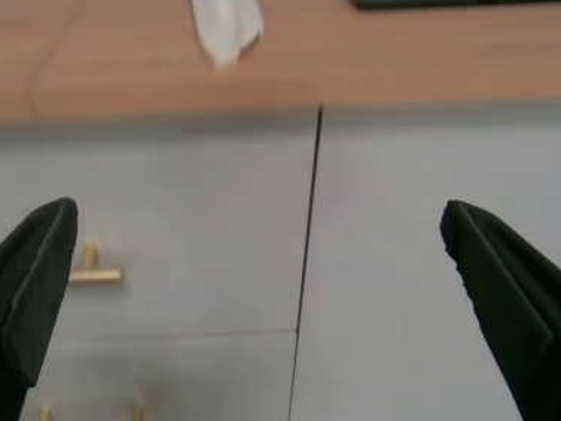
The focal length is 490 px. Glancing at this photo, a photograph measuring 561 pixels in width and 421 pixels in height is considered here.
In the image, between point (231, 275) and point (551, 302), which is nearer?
point (551, 302)

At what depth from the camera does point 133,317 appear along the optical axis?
419 millimetres

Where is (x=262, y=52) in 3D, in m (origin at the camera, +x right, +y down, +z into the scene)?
(-0.011, -0.091, 0.282)

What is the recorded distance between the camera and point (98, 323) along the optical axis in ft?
1.37

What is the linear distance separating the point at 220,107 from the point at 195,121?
0.123 ft

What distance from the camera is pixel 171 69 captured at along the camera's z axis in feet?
0.87

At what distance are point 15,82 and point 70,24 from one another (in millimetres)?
70

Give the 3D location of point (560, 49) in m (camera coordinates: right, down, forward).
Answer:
(0.160, -0.093, 0.301)

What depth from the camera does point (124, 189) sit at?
0.33m

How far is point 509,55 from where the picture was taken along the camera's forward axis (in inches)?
11.63

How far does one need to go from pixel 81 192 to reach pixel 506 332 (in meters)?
0.29

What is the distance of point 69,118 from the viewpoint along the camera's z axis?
262mm

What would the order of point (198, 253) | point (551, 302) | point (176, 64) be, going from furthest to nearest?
point (198, 253), point (176, 64), point (551, 302)

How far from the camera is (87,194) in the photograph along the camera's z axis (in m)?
0.33

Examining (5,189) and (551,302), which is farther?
(5,189)

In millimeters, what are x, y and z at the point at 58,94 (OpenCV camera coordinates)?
(-120, -63, 253)

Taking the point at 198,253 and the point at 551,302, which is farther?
the point at 198,253

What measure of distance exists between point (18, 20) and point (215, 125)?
0.15m

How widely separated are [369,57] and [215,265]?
0.20 metres

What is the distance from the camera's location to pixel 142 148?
12.17 inches

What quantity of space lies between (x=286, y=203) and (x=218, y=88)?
11.6cm

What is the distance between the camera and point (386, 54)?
28.9 cm

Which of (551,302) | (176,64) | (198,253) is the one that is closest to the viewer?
(551,302)
